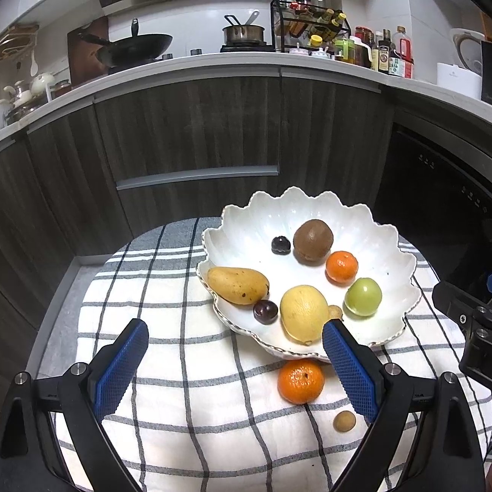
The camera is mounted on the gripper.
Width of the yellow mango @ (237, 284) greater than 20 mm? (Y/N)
Y

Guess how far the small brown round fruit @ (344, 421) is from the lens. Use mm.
~166 mm

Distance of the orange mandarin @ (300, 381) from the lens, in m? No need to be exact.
~0.19 m

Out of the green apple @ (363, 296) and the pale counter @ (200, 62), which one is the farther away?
the pale counter

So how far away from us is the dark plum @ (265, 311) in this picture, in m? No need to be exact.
~0.26 m

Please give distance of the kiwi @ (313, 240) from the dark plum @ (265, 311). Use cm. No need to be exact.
~13 cm

